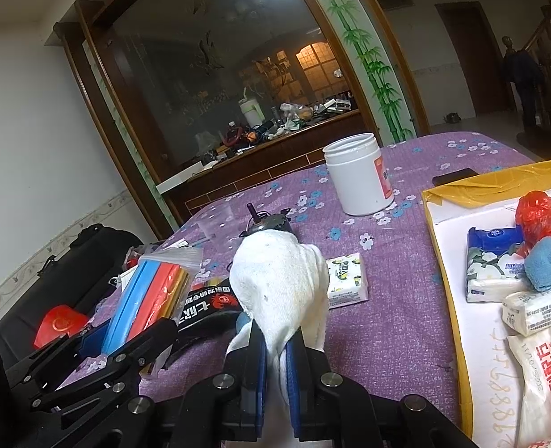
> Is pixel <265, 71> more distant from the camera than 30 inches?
Yep.
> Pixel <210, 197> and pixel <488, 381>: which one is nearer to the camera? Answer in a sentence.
The nearer one is pixel <488, 381>.
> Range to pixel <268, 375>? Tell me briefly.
3.6 inches, roughly.
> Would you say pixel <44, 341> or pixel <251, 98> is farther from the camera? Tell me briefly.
Farther: pixel <251, 98>
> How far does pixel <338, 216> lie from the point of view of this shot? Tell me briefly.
Close to 16.7 inches.
